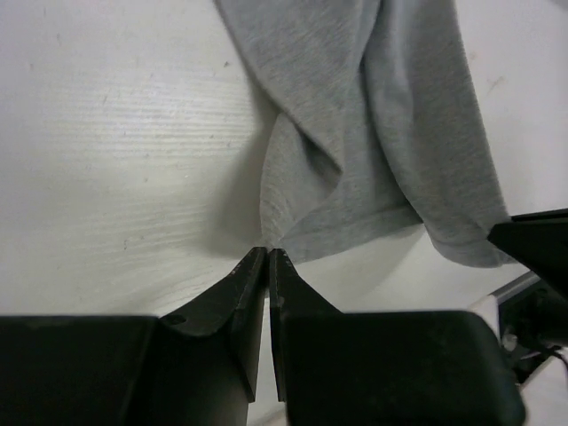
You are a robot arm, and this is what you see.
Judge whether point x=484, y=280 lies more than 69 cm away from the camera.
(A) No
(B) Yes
A
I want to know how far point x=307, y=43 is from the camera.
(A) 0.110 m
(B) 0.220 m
B
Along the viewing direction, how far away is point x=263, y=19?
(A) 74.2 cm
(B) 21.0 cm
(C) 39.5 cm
B
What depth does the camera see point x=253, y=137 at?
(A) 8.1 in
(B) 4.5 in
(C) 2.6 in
A
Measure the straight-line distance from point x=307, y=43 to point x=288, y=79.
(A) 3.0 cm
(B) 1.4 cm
A
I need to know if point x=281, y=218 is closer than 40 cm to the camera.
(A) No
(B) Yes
B
